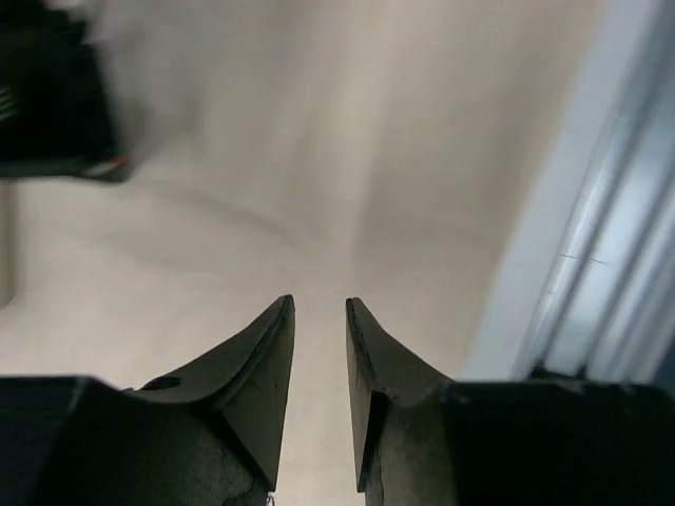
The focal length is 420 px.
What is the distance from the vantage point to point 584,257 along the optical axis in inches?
10.13

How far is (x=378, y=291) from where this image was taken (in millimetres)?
274

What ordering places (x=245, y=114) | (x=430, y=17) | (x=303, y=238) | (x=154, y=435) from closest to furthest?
(x=154, y=435)
(x=430, y=17)
(x=245, y=114)
(x=303, y=238)

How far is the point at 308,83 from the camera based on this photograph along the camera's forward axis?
0.238 meters

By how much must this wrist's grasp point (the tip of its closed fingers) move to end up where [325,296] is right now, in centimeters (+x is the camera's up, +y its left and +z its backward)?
(-0.9, 0.2, -13.0)

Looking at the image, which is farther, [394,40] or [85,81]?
[394,40]

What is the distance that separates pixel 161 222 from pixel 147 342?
0.094m

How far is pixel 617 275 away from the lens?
25.9cm

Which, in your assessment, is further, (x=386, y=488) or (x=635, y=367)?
(x=635, y=367)

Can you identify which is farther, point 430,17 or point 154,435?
point 430,17

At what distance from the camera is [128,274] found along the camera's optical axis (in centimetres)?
28.9

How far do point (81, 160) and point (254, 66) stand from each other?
107 mm

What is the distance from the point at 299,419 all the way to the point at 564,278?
0.692 ft

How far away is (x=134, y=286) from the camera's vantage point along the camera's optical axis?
0.291m

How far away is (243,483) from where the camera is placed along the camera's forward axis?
7.6 cm

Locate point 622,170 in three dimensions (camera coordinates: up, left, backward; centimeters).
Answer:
(5.1, -16.6, -23.7)

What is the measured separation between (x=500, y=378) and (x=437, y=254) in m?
0.105

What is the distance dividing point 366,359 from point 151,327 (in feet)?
0.839

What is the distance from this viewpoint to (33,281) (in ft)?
0.978

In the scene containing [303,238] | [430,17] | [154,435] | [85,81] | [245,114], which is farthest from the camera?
[303,238]

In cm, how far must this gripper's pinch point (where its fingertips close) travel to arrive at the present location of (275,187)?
13.0

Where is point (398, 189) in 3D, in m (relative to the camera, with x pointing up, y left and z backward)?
(0.042, -0.038, -0.252)

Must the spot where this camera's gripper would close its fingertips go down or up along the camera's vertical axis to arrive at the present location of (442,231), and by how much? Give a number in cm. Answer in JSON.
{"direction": "up", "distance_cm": 3.3}

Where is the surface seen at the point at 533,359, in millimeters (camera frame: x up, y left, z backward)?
(-70, -136, -283)

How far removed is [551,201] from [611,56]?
0.082 metres

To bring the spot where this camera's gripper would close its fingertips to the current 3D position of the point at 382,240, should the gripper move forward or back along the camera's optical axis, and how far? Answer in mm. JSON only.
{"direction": "forward", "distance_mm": 113}

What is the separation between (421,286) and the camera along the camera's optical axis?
270 millimetres
